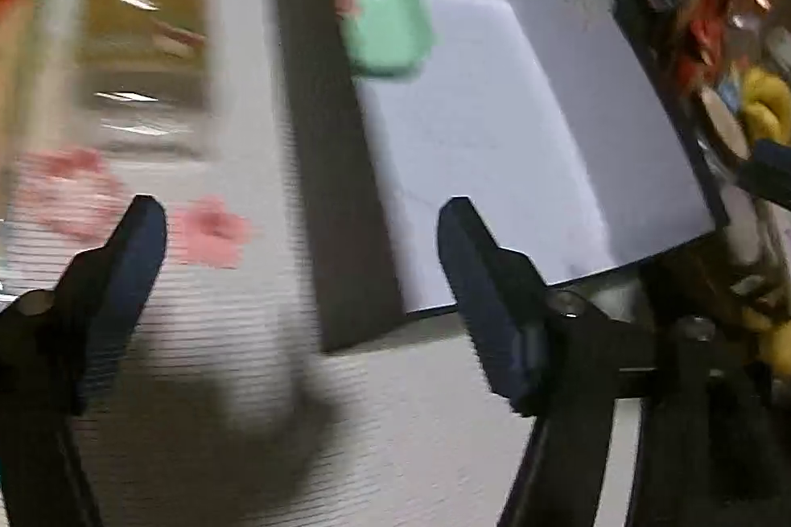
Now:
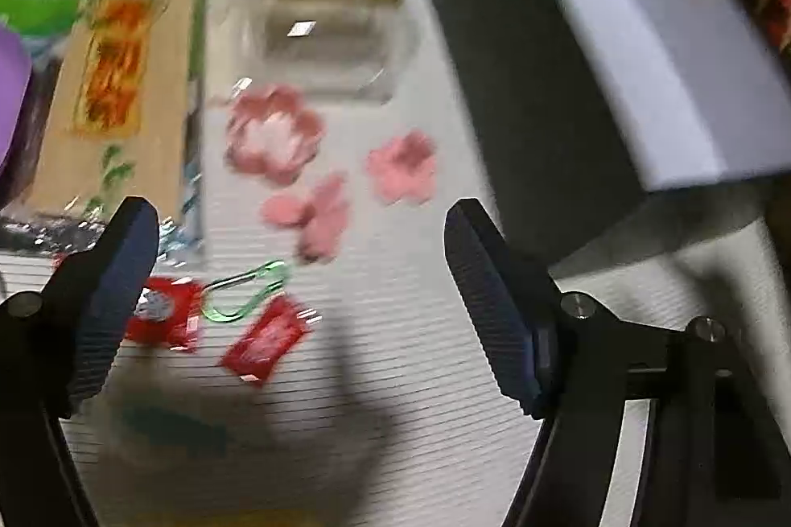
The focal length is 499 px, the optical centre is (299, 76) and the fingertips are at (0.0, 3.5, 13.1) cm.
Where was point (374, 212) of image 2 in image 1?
[170, 275]
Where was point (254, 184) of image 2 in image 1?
[59, 242]
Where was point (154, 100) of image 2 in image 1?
out of view
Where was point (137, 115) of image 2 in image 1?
out of view
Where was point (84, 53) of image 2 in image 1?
out of view
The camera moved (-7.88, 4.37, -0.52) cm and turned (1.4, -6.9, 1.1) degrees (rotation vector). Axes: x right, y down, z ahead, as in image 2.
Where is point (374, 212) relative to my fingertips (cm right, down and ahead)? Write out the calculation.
Same point in image 1: (170, 275)
Lens distortion: too large to triangulate
Depth by eye ≈ 26.5 cm
Right of the camera ≈ 4.1 cm
Down from the camera ≈ 7.5 cm
Offset = (right, down, depth) − fingertips = (4.1, 7.5, 26.5) − (0.0, 3.5, 13.1) = (4.1, 4.0, 13.4) cm
Between the fingers? no
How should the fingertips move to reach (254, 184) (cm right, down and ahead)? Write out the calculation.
Same point in image 1: (59, 242)
Lens distortion: too large to triangulate
Depth by eye ≈ 26.4 cm
Right of the camera = (x − centre x) × depth ÷ focal length = (254 − 299) × 26.4 ÷ 499 = -2.4 cm
Down from the camera = (y − centre y) × depth ÷ focal length = (184 − 76) × 26.4 ÷ 499 = 5.7 cm
Offset = (right, down, depth) − fingertips = (-2.4, 5.7, 26.4) − (0.0, 3.5, 13.1) = (-2.4, 2.2, 13.3) cm
Between the fingers? no
